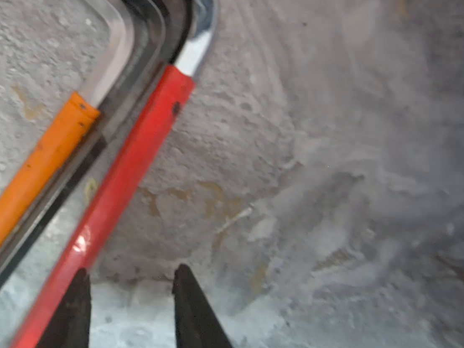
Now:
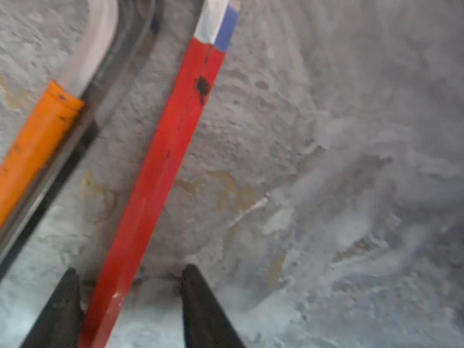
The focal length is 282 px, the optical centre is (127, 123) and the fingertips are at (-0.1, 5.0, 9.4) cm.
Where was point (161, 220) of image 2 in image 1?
[154, 224]
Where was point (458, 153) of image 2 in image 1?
[424, 173]
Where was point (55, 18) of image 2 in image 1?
[69, 44]
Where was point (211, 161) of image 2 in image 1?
[201, 172]
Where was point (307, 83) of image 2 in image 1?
[286, 106]
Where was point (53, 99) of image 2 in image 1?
[75, 108]
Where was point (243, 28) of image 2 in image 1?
[229, 57]
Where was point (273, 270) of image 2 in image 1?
[258, 276]
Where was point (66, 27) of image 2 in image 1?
[78, 51]
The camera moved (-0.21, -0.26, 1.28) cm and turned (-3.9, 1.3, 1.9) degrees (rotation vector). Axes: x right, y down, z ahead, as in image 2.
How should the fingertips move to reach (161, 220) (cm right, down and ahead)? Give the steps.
Same point in image 1: (154, 224)
Lens distortion: small
Corrected for the turn = (154, 224) rotated by (3.9, -1.3, -1.9) degrees = (150, 202)
Parallax in y = 202 - 220 = -18 px
Pixels from centre = 202 - 123 = 79 px
Depth = (focal length × move down - pixels from centre × move ahead) / parallax = (282 × (-0.26) - 79 × 1.28) / (-18) = (-73.32 - 101.12) / (-18) = -174.44 / (-18) = 9.7 cm
Right of the camera ≈ 1.1 cm
Down from the camera ≈ 3.1 cm
Offset = (right, down, depth) - fingertips = (1.1, 3.1, 9.7) - (-0.1, 5.0, 9.4) = (1.2, -1.9, 0.3) cm
Between the fingers? maybe
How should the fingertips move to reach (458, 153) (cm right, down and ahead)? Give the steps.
Same point in image 1: (424, 173)
Lens distortion: small
Corrected for the turn = (424, 173) rotated by (3.9, -1.3, -1.9) degrees = (410, 143)
Parallax in x = 410 - 458 = -48 px
Pixels from centre = 410 - 127 = 283 px
Depth = (focal length × move right - pixels from centre × move ahead) / parallax = (282 × (-0.21) - 283 × 1.28) / (-48) = (-59.22 - 362.24) / (-48) = -421.46 / (-48) = 8.8 cm
Right of the camera = (x - centre x) × depth / focal length = (458 - 127) × 8.8 / 282 = 10.3 cm
Down from the camera = (y - centre y) × depth / focal length = (153 - 123) × 8.8 / 282 = 0.9 cm
Offset = (right, down, depth) - fingertips = (10.3, 0.9, 8.8) - (-0.1, 5.0, 9.4) = (10.4, -4.1, -0.6) cm
Between the fingers? no
